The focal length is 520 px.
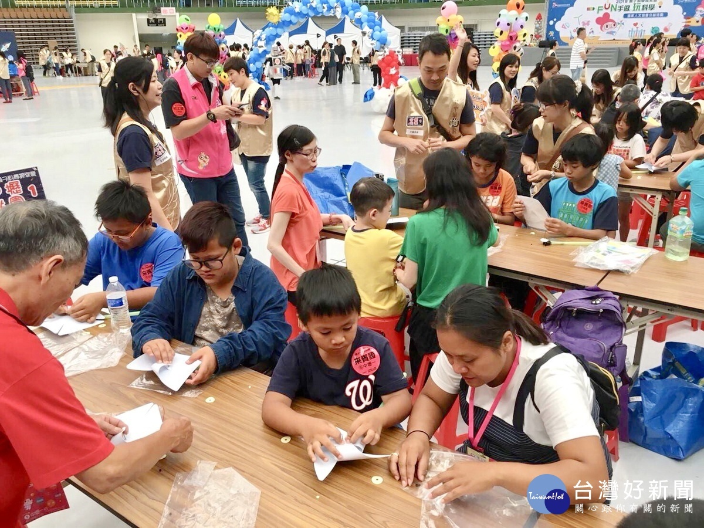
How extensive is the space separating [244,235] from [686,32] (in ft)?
36.6

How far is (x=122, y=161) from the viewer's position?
2607 mm

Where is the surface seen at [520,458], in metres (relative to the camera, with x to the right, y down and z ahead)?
(0.42, 0.49, 1.30)

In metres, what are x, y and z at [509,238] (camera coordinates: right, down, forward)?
(0.86, -0.14, 2.81)

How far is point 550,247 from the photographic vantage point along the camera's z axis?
2641mm

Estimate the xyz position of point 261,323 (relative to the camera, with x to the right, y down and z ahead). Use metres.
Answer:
(-0.29, 0.19, 1.68)

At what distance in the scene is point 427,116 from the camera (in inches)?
126

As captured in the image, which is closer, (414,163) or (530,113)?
(414,163)

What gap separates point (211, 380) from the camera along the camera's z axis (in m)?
1.54

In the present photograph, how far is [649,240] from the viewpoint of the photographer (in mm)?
3729

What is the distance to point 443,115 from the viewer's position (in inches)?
127

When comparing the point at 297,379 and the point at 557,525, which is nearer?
the point at 557,525

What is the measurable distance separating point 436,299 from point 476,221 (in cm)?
37

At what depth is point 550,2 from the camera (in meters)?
19.4

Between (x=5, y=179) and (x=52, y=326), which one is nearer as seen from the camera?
(x=52, y=326)

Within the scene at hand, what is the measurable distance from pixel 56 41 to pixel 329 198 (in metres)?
26.2

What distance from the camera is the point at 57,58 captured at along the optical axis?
21.4m

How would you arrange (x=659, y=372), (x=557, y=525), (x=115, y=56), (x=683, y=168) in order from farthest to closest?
1. (x=115, y=56)
2. (x=683, y=168)
3. (x=659, y=372)
4. (x=557, y=525)

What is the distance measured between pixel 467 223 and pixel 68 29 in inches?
1099

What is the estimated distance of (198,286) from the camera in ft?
5.65

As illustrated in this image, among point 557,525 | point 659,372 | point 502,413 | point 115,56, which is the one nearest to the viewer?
point 557,525

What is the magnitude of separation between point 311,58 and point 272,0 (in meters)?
6.78

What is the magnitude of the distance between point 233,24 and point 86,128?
1172cm
